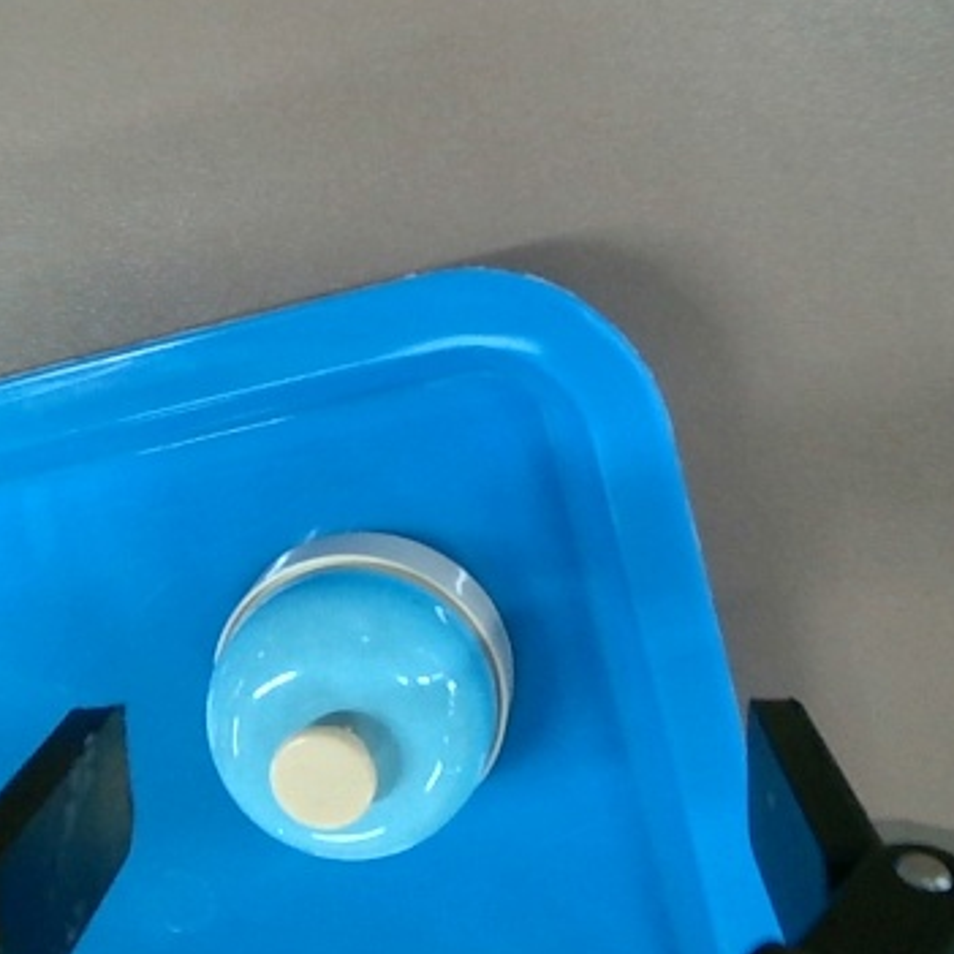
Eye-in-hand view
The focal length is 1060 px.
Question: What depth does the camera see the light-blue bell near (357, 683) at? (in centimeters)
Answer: The distance between the lens and the light-blue bell near (357, 683) is 19.7 centimeters.

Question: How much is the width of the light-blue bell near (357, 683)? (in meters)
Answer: The width across the light-blue bell near (357, 683) works out to 0.060 meters.

